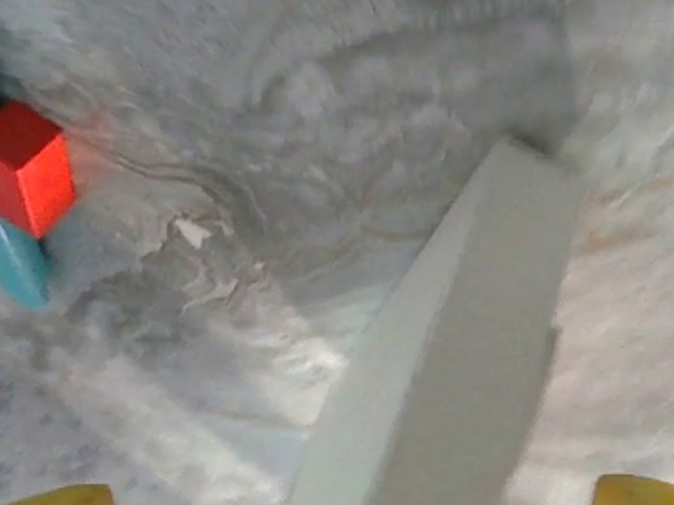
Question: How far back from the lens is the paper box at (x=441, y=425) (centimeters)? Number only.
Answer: 15.7

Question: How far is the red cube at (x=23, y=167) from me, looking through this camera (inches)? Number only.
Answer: 13.0

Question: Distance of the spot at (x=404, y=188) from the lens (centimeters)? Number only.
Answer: 25.0

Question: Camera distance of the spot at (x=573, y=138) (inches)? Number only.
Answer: 7.8

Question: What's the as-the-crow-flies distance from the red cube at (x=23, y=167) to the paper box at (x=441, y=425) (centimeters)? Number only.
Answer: 24.8

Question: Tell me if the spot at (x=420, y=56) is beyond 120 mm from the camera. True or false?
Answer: true

